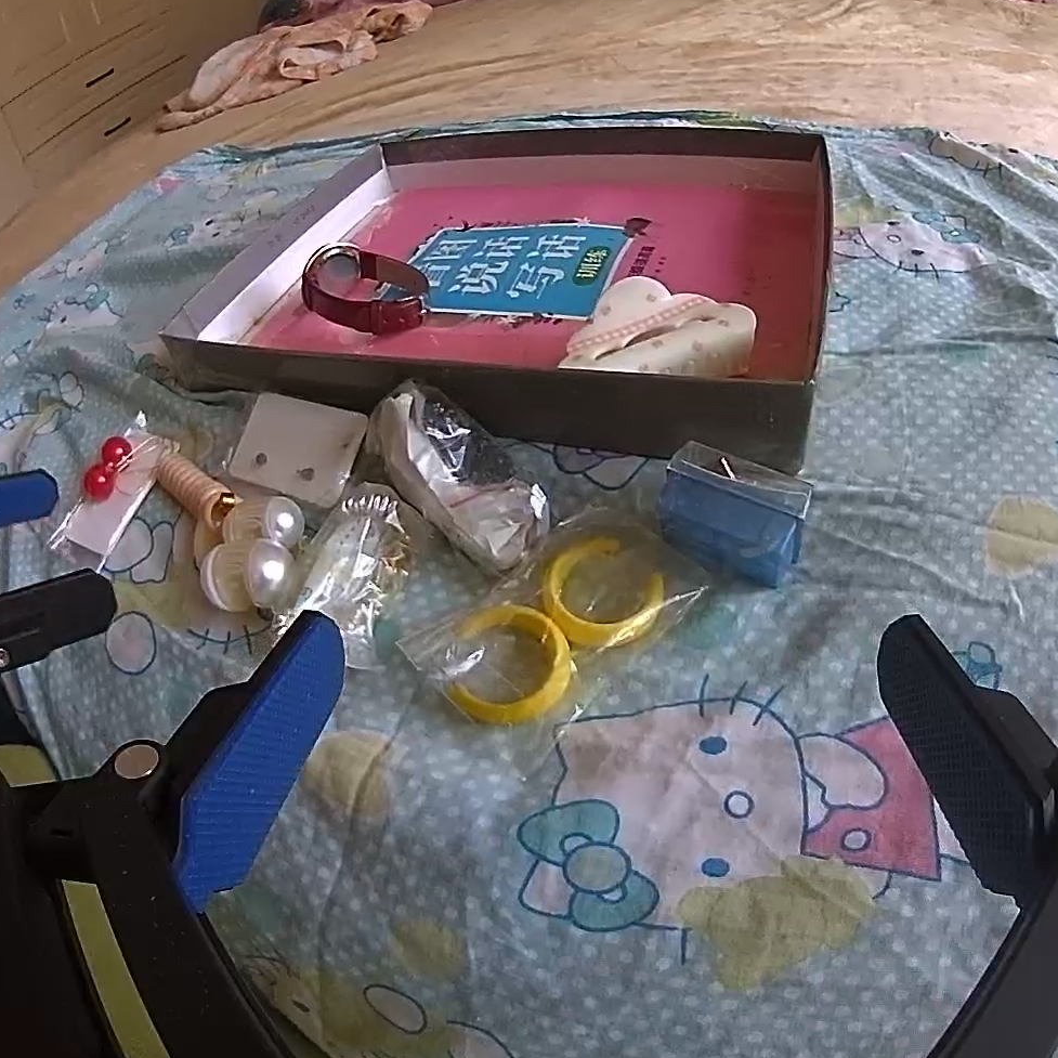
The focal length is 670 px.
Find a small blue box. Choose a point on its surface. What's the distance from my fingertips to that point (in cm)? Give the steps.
Where the fingertips would meet: at (616, 620), depth ≈ 12.9 cm
Small blue box: at (731, 510), depth ≈ 18.7 cm
Forward = object depth − fingertip depth = 18.7 − 12.9 = 5.8 cm
Right of the fingertips ≈ 3.3 cm
Down from the fingertips ≈ -1.6 cm
Straight-line distance = √(forward² + right² + down²) = √(5.8² + 3.3² + (-1.6)²) = 6.9 cm
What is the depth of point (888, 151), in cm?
39.6
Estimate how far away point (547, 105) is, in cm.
53.8
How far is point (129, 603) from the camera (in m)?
0.216
